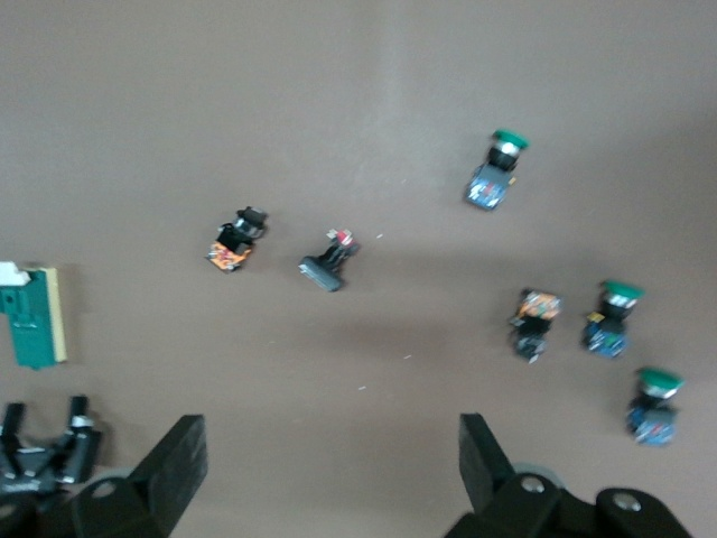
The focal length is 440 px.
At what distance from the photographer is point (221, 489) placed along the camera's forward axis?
1.855 feet

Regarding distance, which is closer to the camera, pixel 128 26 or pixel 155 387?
pixel 128 26

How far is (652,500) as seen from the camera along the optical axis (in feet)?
0.318

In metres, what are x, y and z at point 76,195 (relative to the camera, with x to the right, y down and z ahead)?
(-0.343, -0.091, 0.517)

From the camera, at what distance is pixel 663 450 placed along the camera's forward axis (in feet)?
1.628

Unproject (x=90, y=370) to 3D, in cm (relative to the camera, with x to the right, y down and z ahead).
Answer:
(-35.0, 12.9, 55.5)

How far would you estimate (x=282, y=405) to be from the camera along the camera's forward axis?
1.759ft

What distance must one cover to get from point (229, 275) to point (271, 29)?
0.277 m

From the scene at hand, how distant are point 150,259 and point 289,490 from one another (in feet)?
1.114

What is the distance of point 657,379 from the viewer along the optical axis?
1.517ft

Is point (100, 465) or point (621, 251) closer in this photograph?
point (621, 251)

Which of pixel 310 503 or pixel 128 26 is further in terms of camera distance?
pixel 310 503

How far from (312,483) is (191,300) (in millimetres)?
277

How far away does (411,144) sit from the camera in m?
0.469

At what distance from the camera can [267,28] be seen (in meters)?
0.465

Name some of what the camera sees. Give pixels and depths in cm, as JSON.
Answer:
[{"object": "switch", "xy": [35, 319], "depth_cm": 51.6}]

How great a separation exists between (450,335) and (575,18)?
0.355 metres

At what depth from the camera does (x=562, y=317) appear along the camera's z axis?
48.3cm
